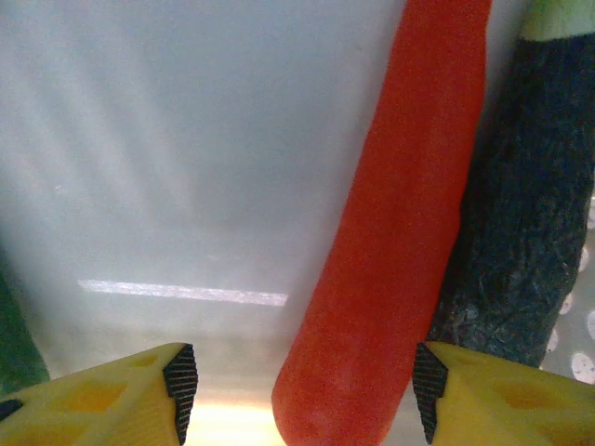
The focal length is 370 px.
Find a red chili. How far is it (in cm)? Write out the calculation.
Pixel: (346, 372)
Edges: (346, 208), (453, 245)
Apparent size = sqrt((453 - 346)^2 + (245 - 208)^2) = 113 px
True size: about 3.4 cm
Distance = focal length * true size / apparent size = 370 * 3.4 / 113 = 11.1 cm
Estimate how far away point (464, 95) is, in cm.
9.6
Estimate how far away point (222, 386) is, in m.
0.15
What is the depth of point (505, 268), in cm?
10.5
